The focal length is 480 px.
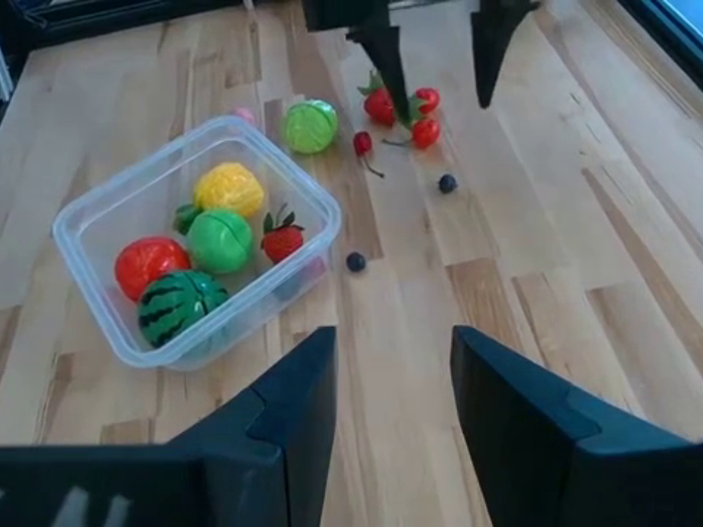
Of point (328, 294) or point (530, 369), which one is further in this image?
point (328, 294)

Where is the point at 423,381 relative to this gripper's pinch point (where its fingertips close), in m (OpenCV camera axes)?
(0.038, 0.060, 0.212)

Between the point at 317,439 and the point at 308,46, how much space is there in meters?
0.568

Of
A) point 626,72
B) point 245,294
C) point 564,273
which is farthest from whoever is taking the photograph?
point 626,72

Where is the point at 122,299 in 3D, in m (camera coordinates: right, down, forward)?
(-0.188, 0.029, 0.390)

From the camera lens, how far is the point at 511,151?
1.405 feet

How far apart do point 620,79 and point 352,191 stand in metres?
0.289

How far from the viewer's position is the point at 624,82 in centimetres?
46.1

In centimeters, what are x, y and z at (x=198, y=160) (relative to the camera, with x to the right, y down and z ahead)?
(-13.5, -9.1, 42.0)

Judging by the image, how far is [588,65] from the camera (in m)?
0.482

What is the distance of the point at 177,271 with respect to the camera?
1.066ft

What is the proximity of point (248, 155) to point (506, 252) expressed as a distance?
9.75 inches

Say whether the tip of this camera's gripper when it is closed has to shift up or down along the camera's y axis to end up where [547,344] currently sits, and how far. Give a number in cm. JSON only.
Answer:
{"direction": "down", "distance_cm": 3.6}

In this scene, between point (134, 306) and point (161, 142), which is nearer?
point (134, 306)

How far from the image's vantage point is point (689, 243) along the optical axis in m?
0.354

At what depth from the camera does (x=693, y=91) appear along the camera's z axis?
17.39 inches

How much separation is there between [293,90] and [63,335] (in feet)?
1.086

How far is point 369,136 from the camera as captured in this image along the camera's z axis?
463mm

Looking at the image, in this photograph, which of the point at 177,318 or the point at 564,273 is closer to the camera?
the point at 177,318

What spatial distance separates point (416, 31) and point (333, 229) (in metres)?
0.341

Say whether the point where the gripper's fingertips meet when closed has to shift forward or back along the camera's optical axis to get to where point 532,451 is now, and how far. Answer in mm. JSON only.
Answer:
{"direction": "back", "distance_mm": 42}

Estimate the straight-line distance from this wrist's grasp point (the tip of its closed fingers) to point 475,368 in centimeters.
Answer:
2.4

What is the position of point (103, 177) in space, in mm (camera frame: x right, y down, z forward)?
(-251, -87, 481)

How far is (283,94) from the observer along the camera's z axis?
1.703 ft

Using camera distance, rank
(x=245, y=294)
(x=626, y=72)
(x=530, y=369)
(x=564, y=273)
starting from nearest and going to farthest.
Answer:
(x=530, y=369)
(x=245, y=294)
(x=564, y=273)
(x=626, y=72)

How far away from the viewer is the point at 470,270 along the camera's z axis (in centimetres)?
36.5

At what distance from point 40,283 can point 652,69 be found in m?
0.607
